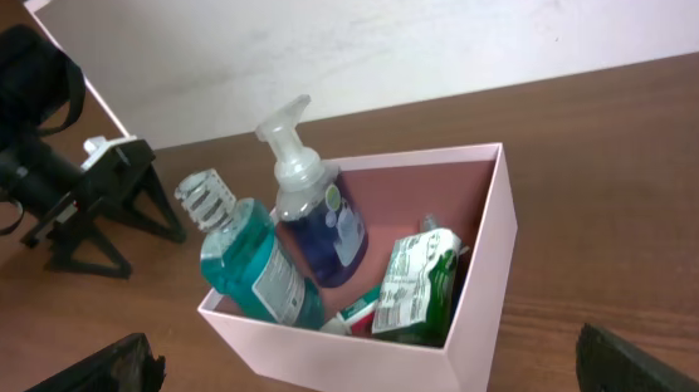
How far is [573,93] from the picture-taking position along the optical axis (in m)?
0.526

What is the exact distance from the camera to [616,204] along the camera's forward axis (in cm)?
35.6

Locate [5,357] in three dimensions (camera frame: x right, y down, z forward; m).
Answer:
(-0.448, 0.210, 0.520)

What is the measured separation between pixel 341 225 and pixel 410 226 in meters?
0.083

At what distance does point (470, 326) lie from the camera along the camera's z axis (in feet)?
0.770

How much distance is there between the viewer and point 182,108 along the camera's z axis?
90.6 centimetres

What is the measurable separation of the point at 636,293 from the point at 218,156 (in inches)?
28.87

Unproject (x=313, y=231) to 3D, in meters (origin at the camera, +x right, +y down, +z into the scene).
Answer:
(-0.032, 0.032, 0.360)

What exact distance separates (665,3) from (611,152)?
0.222 meters

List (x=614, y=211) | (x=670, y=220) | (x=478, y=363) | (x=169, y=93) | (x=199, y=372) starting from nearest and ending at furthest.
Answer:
(x=478, y=363) → (x=670, y=220) → (x=614, y=211) → (x=199, y=372) → (x=169, y=93)

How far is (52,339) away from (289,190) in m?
0.412

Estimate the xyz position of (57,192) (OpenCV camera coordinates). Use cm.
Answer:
(-25.0, -0.3, 34.6)

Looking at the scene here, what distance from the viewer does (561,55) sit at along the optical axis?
55.8cm

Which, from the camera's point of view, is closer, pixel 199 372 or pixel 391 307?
pixel 391 307

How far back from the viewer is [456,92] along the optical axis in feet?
2.118

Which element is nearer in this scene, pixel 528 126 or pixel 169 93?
pixel 528 126

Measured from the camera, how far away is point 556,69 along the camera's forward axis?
22.44 inches

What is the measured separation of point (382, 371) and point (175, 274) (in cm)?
37.6

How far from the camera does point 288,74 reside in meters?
0.743

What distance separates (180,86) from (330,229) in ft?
2.148

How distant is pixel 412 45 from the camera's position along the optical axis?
2.048 ft

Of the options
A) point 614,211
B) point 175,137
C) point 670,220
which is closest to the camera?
point 670,220

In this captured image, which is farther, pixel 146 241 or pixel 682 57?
pixel 146 241
